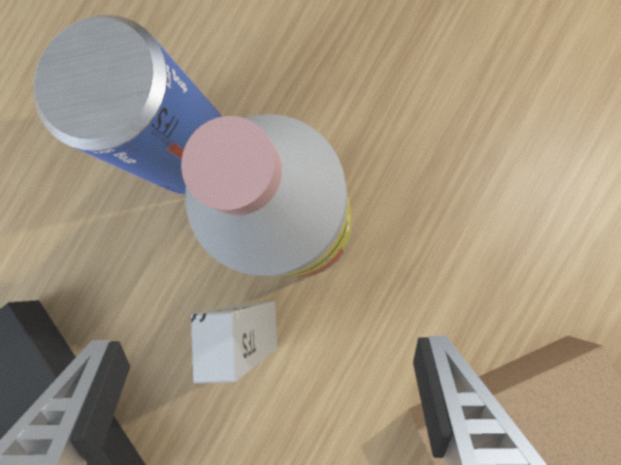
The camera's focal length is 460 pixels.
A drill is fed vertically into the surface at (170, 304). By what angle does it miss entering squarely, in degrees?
0 deg.

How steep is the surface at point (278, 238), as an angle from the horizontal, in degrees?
58 deg.

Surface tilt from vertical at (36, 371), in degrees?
90 deg.

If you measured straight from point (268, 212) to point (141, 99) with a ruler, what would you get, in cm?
9.2 centimetres.

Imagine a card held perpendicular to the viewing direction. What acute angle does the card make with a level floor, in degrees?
9 deg.

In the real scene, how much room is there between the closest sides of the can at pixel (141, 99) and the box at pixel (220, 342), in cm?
8.3 centimetres.

